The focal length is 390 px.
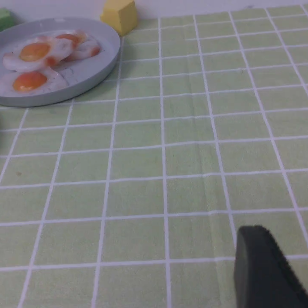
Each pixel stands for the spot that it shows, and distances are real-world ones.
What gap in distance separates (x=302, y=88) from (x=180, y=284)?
24.1 cm

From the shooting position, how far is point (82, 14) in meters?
0.541

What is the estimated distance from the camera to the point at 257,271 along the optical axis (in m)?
0.090

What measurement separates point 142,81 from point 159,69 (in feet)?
0.098

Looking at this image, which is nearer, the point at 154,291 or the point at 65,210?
the point at 154,291

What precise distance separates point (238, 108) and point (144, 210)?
0.486ft

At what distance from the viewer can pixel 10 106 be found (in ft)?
1.371

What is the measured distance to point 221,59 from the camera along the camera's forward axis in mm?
447

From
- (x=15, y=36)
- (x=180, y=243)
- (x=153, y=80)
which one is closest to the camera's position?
(x=180, y=243)

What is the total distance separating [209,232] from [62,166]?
0.143 m

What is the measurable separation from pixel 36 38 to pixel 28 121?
0.504ft

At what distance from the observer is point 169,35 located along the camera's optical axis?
50.5cm

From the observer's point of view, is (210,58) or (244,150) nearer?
(244,150)

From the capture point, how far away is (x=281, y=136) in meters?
0.342

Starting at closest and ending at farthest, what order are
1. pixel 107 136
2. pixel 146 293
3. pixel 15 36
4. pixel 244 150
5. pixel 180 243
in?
pixel 146 293 → pixel 180 243 → pixel 244 150 → pixel 107 136 → pixel 15 36

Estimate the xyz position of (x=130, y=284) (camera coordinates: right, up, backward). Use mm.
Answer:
(-15, -86, -253)

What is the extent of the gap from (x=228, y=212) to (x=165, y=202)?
48 millimetres

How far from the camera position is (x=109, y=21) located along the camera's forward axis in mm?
510

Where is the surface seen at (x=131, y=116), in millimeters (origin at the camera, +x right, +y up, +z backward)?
(-23, 38, -385)

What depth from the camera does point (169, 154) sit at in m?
0.339

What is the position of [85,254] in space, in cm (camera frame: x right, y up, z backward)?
(-4.9, -7.1, -27.3)

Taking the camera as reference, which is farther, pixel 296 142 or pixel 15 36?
pixel 15 36

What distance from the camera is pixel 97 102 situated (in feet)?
1.338
